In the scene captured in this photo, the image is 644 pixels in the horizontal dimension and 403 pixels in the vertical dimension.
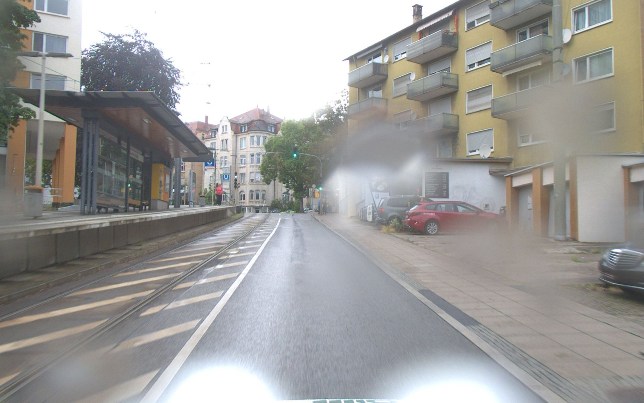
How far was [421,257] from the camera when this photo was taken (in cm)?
1439

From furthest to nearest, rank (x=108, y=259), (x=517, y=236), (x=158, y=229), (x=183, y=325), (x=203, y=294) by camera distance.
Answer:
(x=517, y=236)
(x=158, y=229)
(x=108, y=259)
(x=203, y=294)
(x=183, y=325)

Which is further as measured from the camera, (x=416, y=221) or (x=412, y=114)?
(x=412, y=114)

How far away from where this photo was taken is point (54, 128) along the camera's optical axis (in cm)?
3903

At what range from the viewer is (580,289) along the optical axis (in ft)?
30.8

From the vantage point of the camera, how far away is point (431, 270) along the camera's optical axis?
11740mm

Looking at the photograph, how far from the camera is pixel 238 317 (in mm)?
6879

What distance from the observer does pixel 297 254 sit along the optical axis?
48.6 ft

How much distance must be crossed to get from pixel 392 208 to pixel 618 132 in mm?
12351

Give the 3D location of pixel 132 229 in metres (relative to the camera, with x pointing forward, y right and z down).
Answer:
(16.38, -5.90, 0.91)

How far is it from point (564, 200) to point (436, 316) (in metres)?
14.8

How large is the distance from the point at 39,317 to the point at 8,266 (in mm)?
3457

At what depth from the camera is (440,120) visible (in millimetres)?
37230

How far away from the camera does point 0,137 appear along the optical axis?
93.6 ft

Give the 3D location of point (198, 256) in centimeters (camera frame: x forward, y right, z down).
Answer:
(1389, -329, 143)

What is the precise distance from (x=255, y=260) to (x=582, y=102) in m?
23.8

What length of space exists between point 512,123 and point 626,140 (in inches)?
292

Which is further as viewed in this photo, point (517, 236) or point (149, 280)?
point (517, 236)

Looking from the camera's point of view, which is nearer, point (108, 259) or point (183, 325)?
point (183, 325)

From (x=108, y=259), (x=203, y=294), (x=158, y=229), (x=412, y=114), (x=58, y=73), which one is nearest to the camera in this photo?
(x=203, y=294)

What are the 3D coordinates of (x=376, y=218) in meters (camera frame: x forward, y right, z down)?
(33.02, 3.00, 1.16)

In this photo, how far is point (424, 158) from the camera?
33215mm

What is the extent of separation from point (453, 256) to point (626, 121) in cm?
1841
